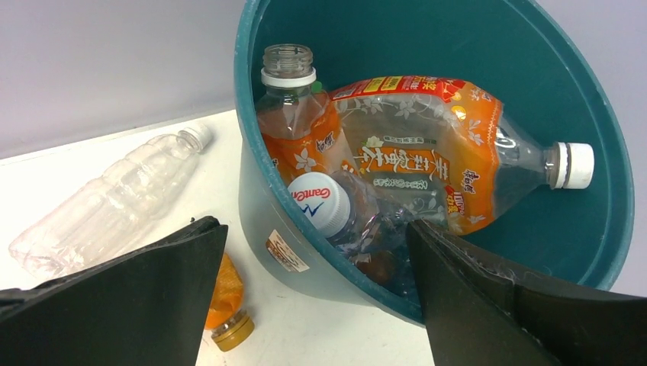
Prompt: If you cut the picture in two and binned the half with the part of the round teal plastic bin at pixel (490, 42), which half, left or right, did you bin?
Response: Right.

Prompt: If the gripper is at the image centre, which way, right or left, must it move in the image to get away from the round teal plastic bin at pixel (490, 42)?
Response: Left.

